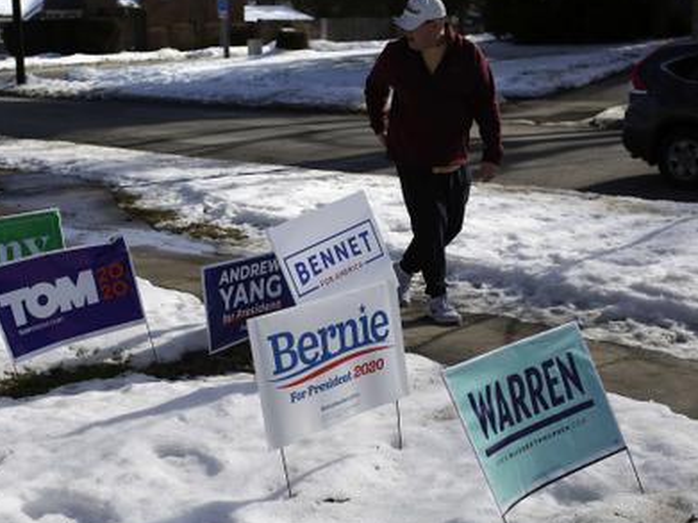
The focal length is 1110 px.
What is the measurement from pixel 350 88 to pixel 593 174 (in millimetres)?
12802

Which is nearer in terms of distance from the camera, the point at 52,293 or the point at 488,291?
the point at 52,293

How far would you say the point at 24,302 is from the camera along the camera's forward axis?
17.7 ft

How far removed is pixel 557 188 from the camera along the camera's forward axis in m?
12.1

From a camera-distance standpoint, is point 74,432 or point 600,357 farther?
point 600,357

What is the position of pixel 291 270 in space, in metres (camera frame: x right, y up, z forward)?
(-0.27, -0.04, 5.29)

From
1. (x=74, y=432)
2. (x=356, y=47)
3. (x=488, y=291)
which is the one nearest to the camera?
(x=74, y=432)

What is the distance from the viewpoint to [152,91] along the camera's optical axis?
2823 cm

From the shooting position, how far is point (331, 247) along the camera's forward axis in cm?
544

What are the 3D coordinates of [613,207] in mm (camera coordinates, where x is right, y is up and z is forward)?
(2361, 479, 9975)

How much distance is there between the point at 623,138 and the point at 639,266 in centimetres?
556

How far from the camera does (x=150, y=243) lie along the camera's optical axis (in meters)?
9.04

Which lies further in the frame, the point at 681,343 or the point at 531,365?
the point at 681,343

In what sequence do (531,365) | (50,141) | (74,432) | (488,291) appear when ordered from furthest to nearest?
(50,141) → (488,291) → (74,432) → (531,365)

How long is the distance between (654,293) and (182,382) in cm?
298

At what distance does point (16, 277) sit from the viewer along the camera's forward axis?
17.7 ft

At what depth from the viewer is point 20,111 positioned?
24.9 metres

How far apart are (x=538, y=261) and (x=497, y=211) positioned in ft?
6.58

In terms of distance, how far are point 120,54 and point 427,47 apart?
4871 centimetres

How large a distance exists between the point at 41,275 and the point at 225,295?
3.00ft

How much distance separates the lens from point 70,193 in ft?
39.1

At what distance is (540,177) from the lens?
41.9 ft

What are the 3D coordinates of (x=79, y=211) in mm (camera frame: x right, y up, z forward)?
(-2617, 485, 10774)
